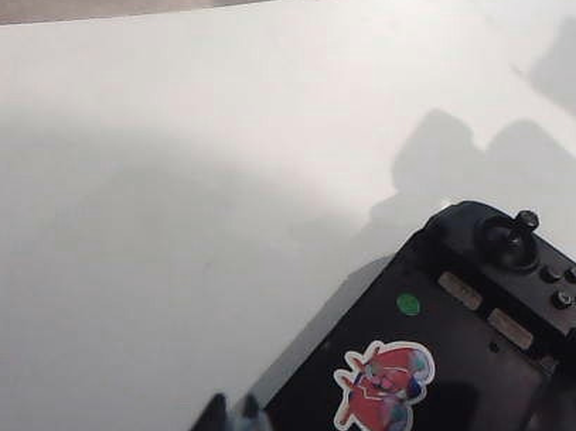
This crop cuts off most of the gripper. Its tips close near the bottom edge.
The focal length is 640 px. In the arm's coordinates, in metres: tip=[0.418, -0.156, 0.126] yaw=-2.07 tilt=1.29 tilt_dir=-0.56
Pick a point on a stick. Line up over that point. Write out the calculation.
Stick: pixel (520, 232)
Where the gripper would land: below the picture
Gap right in the picture ≈ 0.144 m
Gap up in the picture ≈ 0.155 m
Picture right, in the arm's axes = (cos(yaw), sin(yaw)) = (cos(-2.07), sin(-2.07)) = (-0.479, -0.878)
Picture up, in the arm's axes = (-sin(yaw), cos(yaw)) = (0.878, -0.479)
Move = gap right × picture right + gap up × picture up = 0.144 × (-0.479, -0.878) + 0.155 × (0.878, -0.479) = (0.067, -0.201) m
Target = tip + move = (0.418, -0.156) + (0.067, -0.201) = (0.485, -0.357) m
Length of the move = √(0.067² + (-0.201)²) = 0.212 m
Lined up already (within 0.02 m)? 0.212 ≥ 0.02, so no
